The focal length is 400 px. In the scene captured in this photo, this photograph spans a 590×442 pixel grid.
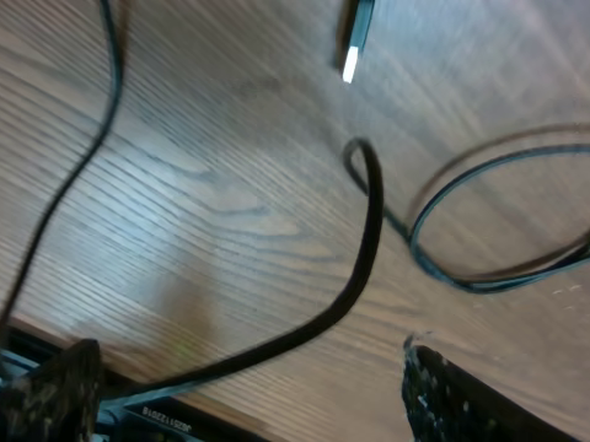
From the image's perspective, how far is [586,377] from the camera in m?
0.342

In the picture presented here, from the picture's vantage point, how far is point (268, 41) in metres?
0.191

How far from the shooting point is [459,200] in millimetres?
246

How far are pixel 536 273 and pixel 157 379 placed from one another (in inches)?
11.66

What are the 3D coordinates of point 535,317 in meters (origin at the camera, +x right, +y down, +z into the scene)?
(0.172, 0.070, 0.302)

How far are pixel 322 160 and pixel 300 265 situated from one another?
0.076 meters

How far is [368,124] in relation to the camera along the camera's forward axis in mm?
217

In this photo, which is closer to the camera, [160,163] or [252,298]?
[160,163]

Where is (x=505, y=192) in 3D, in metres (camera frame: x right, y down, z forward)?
(0.122, -0.017, 0.245)

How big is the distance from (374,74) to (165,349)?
24.7cm

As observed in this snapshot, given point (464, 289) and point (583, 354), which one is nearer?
point (464, 289)

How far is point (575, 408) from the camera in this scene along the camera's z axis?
0.365 m

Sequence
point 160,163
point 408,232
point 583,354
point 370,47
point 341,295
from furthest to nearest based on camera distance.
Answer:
point 583,354
point 341,295
point 408,232
point 160,163
point 370,47

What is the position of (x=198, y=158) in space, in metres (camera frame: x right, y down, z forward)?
(-0.055, -0.035, 0.222)

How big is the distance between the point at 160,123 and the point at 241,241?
8.8cm

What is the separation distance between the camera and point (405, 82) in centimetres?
20.7

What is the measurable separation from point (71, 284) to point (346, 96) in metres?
0.220

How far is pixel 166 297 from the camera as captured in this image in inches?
10.91

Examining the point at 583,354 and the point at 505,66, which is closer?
the point at 505,66

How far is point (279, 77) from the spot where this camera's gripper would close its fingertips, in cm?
15.0

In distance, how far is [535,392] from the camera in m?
0.352

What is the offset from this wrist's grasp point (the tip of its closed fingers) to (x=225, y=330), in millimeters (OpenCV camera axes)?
(-43, 49, 203)

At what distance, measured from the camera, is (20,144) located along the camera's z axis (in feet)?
0.692

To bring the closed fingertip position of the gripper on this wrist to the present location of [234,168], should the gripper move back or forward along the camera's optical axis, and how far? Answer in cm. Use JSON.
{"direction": "forward", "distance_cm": 13.2}

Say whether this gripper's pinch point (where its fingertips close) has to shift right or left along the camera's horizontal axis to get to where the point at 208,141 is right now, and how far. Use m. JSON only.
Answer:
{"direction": "left", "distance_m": 0.038}

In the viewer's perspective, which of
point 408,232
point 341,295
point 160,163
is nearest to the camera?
point 160,163
